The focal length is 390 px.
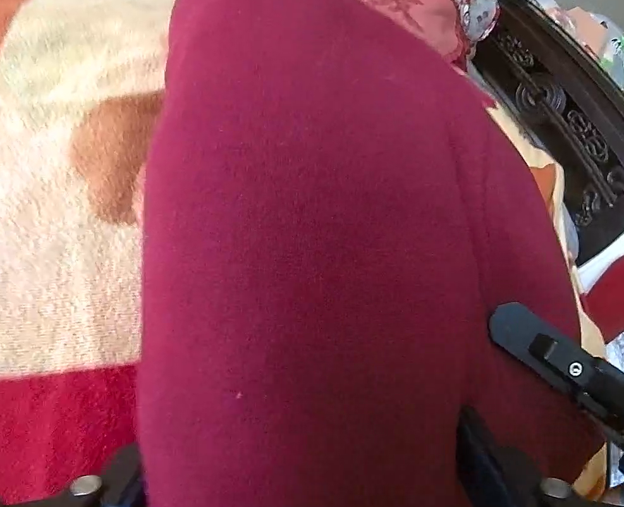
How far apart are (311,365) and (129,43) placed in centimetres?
16.9

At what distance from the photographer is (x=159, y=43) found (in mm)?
158

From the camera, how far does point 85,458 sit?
92 mm

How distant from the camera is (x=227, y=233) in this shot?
86mm

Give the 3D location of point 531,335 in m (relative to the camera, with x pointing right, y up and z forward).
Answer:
(0.082, -0.028, 0.126)

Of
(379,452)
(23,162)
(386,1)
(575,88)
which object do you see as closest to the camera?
(379,452)

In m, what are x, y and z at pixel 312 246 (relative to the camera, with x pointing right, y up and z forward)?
(0.000, 0.002, 0.090)

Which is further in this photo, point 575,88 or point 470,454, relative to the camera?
point 575,88

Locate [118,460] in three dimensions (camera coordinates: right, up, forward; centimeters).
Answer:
(-4.7, -4.8, 7.5)

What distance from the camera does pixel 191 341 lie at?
79 millimetres

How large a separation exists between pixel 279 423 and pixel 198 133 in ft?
0.237

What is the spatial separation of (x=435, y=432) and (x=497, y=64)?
1306 millimetres

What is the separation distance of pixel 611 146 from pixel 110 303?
1.107 meters

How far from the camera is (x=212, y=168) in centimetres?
9.1

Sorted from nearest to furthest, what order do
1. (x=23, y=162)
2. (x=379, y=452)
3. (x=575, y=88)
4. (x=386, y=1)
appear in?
(x=379, y=452)
(x=23, y=162)
(x=386, y=1)
(x=575, y=88)

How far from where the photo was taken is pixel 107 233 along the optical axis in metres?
0.127

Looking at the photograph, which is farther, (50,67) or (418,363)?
(50,67)

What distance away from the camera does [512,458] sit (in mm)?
76

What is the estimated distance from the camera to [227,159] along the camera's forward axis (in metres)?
0.091

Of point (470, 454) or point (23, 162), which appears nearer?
point (470, 454)

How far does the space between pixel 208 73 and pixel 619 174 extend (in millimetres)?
1049

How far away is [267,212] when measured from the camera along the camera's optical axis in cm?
8.9

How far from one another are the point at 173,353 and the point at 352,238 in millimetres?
50
